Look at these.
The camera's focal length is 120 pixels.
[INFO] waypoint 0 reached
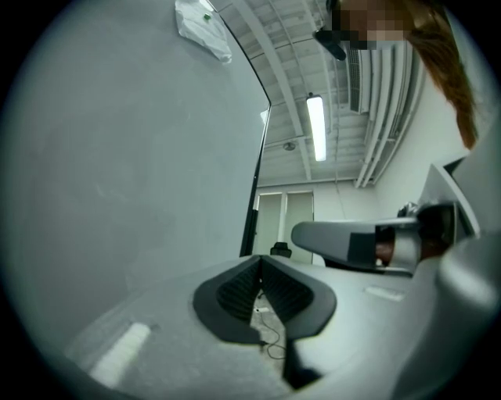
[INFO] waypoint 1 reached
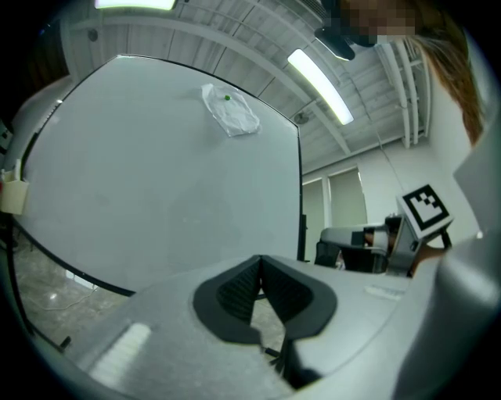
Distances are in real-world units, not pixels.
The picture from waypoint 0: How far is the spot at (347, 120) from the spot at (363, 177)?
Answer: 154cm
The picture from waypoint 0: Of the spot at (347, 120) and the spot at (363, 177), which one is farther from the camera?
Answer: The farther one is the spot at (363, 177).
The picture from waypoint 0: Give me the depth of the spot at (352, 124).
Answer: The spot at (352, 124) sits about 129cm away.
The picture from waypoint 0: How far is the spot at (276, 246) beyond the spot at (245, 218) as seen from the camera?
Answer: Approximately 220cm.
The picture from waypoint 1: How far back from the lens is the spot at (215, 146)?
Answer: I'd say 33cm.
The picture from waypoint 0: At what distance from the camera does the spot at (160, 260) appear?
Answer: Approximately 11cm.
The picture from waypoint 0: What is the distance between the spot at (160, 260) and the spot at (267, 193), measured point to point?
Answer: Roughly 333cm in a straight line.
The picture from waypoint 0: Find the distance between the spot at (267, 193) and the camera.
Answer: It's roughly 339cm from the lens.
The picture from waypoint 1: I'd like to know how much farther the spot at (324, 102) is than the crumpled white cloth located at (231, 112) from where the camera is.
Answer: My estimate is 82cm.
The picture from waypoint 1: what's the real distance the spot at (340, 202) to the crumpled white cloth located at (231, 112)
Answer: It comes to 259cm.
